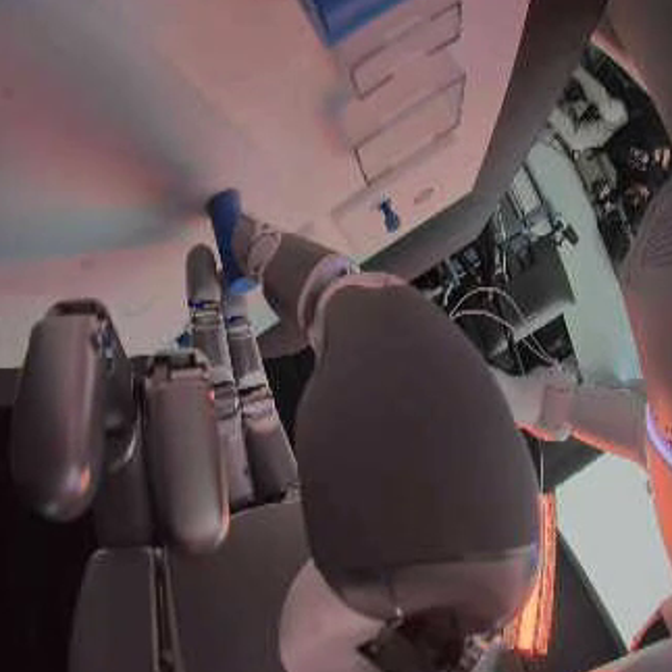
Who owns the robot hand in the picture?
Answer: The photo can't tell us that.
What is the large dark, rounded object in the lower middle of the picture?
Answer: The robot hand's thumb
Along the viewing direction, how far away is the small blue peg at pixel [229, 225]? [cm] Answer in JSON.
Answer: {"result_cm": 11.6}
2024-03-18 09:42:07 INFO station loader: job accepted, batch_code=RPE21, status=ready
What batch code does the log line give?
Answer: RPE21
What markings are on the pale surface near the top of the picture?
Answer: It has thin dark rectangular outlines on it.
